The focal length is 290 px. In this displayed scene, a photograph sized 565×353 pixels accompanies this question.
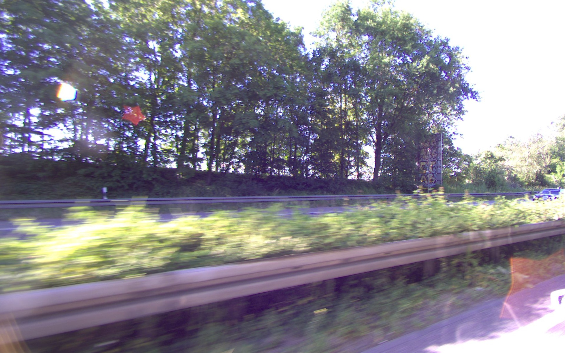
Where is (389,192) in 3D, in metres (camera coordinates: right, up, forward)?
(8.71, -1.13, 24.06)

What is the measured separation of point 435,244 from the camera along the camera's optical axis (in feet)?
13.4

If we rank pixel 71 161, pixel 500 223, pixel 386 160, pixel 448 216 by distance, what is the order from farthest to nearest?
pixel 386 160, pixel 71 161, pixel 500 223, pixel 448 216

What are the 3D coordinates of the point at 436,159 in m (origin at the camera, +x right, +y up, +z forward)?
(15.51, 1.87, 29.65)

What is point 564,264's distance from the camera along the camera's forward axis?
5141mm

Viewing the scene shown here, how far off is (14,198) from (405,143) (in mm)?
31106

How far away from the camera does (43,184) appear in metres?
15.7

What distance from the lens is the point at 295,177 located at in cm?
2609

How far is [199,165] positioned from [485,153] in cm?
8019

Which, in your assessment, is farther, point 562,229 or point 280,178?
point 280,178

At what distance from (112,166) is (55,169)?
11.0 feet

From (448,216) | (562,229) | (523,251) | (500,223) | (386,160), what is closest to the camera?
(448,216)

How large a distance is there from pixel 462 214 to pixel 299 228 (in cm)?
309

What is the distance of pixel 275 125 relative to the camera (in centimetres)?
1870

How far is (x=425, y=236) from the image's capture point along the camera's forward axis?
387 cm

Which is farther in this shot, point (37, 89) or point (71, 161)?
point (71, 161)

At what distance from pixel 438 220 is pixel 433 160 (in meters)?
29.3

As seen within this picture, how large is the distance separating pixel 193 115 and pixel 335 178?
13620mm

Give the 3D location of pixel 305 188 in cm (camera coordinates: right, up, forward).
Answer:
(169, -77, 2413)

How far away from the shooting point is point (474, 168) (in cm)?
6765

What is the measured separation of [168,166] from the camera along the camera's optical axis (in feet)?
70.2

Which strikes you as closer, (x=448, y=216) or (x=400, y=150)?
(x=448, y=216)

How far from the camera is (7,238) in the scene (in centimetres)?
813
